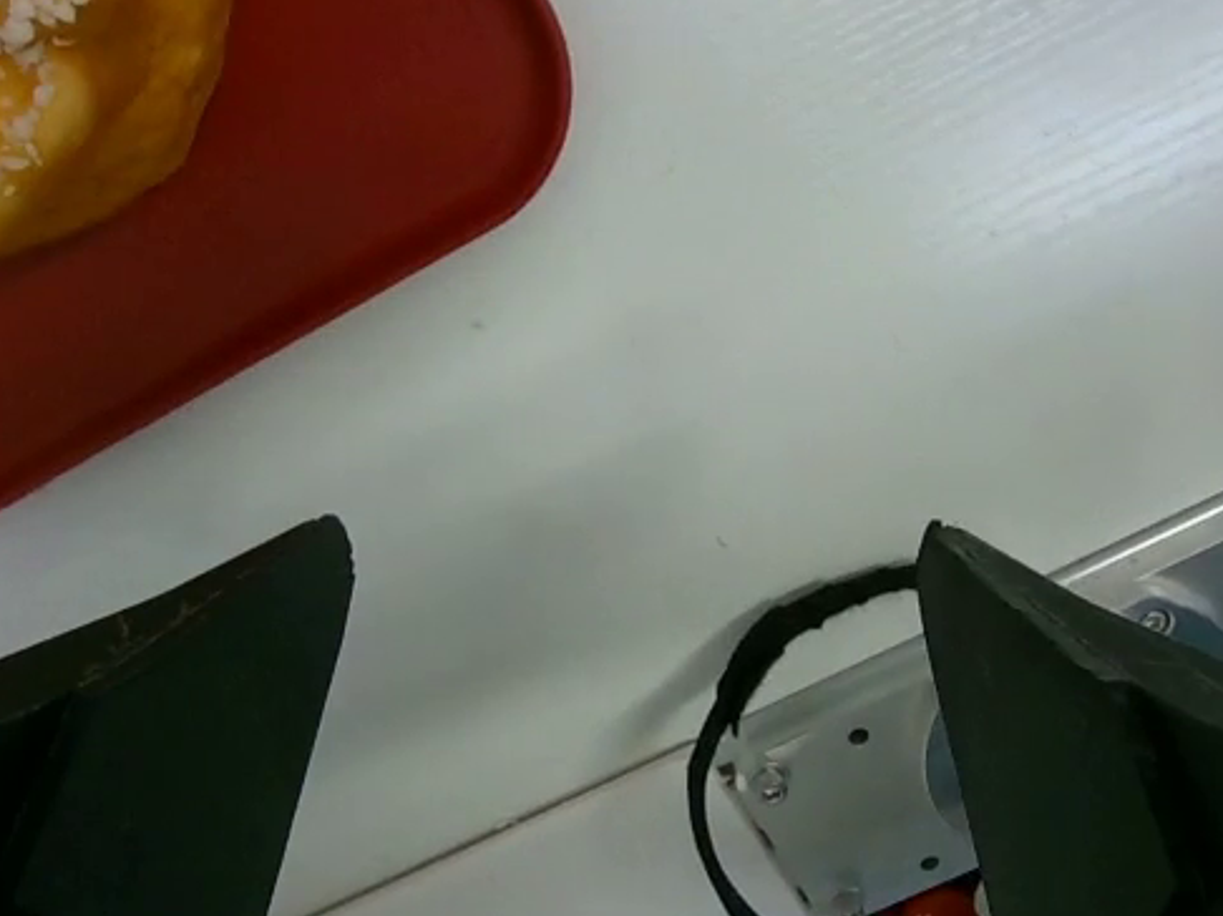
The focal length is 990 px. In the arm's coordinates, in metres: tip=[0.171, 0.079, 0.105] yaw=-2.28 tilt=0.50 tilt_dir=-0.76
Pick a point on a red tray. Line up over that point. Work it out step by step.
Red tray: at (340, 152)
Spot straight below the gripper: (635, 347)
Error right in the image ≈ -0.066 m
Error up in the image ≈ 0.049 m
Image right, in the arm's axes = (cos(yaw), sin(yaw)) = (cos(-2.28), sin(-2.28)) = (-0.651, -0.759)
Image up, in the arm's axes = (-sin(yaw), cos(yaw)) = (0.759, -0.651)
Move = error right · image right + error up · image up = -0.066 · (-0.651, -0.759) + 0.049 · (0.759, -0.651) = (0.080, 0.018) m
New position = tip + move = (0.171, 0.079) + (0.080, 0.018) = (0.251, 0.097) m
Length of the move = √(0.080² + 0.018²) = 0.082 m
Lined up before moving (within 0.02 m)? 0.082 ≥ 0.02, so no
